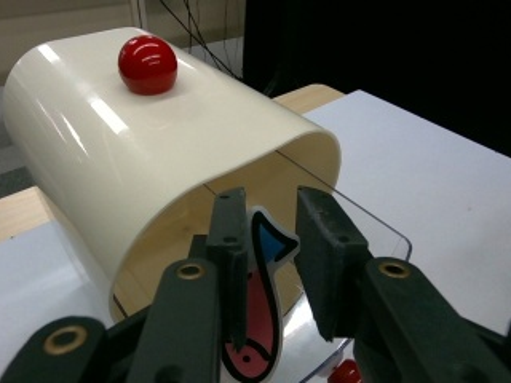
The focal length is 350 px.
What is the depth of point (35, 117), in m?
0.16
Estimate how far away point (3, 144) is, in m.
1.47
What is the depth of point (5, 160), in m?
1.40
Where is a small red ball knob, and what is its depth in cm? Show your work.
Position in the image: (147, 59)
Edge pixels: (147, 35), (147, 94)
Span in pixels = 94 - 35 = 59 px
Actual span ≈ 2.5 cm
Depth = focal length × actual span / span in pixels = 350 × 2.5 / 59 = 14.8 cm
